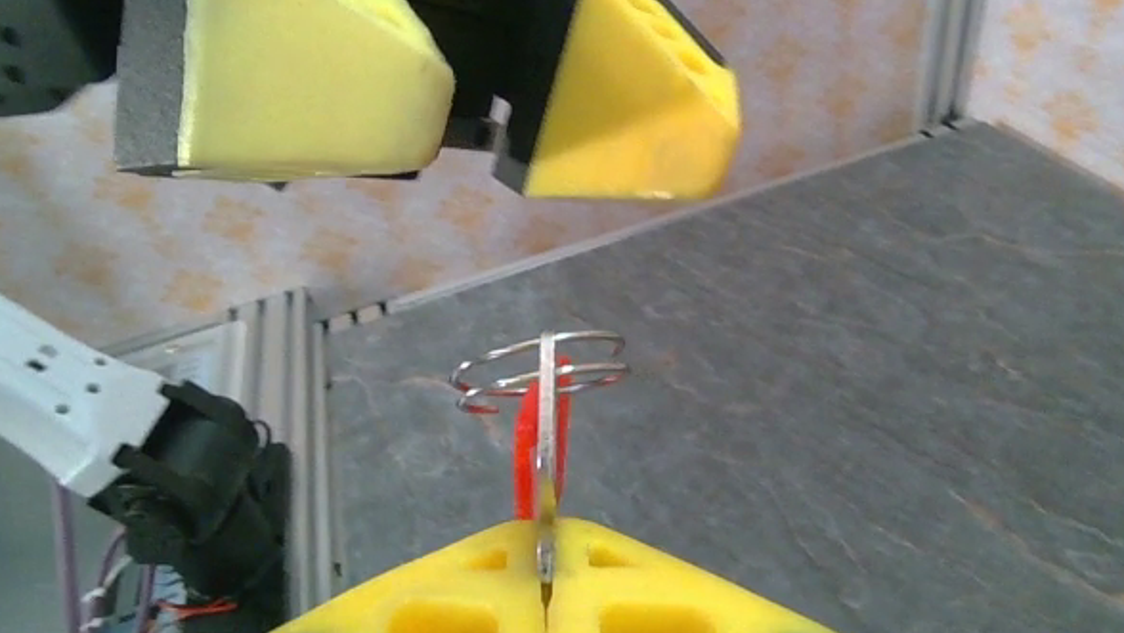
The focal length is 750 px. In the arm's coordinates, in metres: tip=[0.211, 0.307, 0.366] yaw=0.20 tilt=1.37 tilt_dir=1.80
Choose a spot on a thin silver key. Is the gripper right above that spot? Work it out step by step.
Thin silver key: pixel (545, 534)
Spot straight below the gripper: below the picture
Error right in the picture ≈ 0.001 m
Error up in the picture ≈ -0.004 m
Picture right, in the arm's axes = (cos(yaw), sin(yaw)) = (cos(0.20), sin(0.20)) = (0.980, 0.199)
Picture up, in the arm's axes = (-sin(yaw), cos(yaw)) = (-0.199, 0.980)
Move = error right × picture right + error up × picture up = 0.001 × (0.980, 0.199) + (-0.004) × (-0.199, 0.980) = (0.002, -0.004) m
New position = tip + move = (0.211, 0.307) + (0.002, -0.004) = (0.213, 0.303) m
Length of the move = √(0.002² + (-0.004)²) = 0.004 m
Lined up (within 0.02 m)? 0.004 < 0.02, so yes
